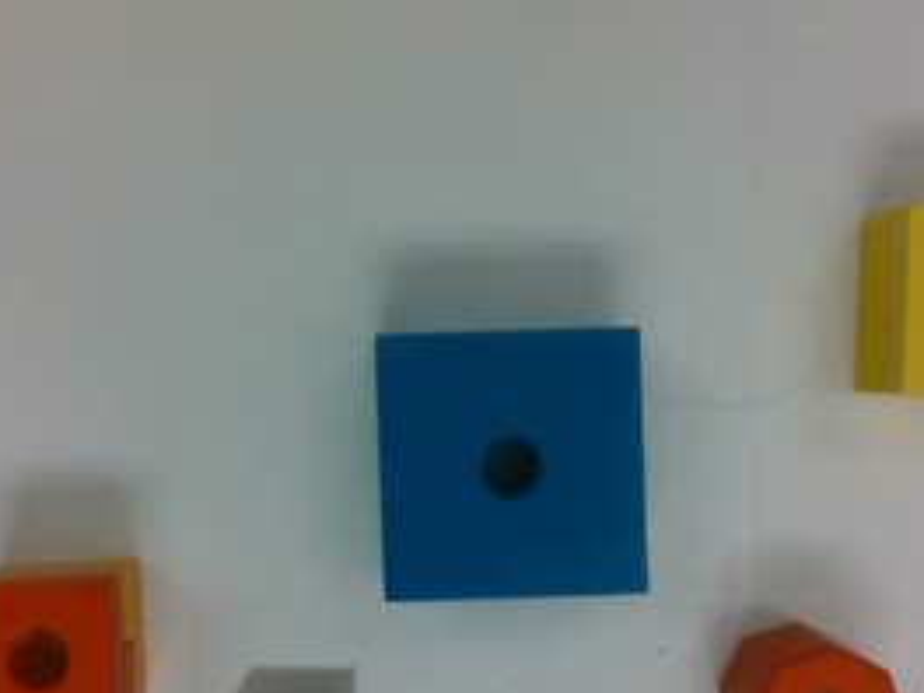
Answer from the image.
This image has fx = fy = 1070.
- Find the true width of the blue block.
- about 6.7 cm
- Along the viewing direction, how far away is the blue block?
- about 28.0 cm
